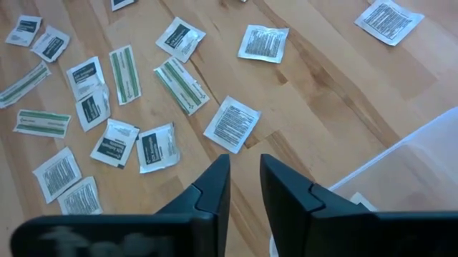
how far is the green-and-white strip located at (122,56) from the white packet located at (182,36) in real life
Give it in inches. Round it. Number only. 4
What is the distance between the camera and the green-and-white strip located at (122,56)? Give it in inches. Round it. Number only. 13
Along the viewing direction, how far away is the white packet located at (182,36)? Give it in inches. Round it. Number only. 13
